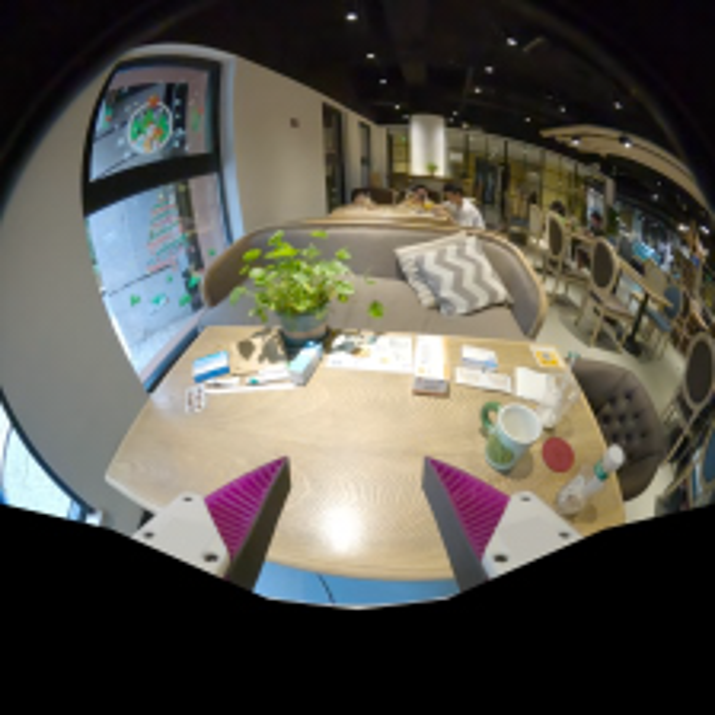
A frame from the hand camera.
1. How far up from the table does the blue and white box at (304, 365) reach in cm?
Its top is 4.2 cm up.
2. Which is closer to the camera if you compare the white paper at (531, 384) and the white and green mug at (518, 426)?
The white and green mug, I think.
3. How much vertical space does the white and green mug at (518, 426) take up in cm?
It's 9.5 cm tall.
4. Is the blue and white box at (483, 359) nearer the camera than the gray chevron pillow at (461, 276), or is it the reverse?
Pretty sure it's the blue and white box.
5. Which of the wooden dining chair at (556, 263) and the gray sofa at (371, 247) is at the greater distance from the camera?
The wooden dining chair, I'd say.
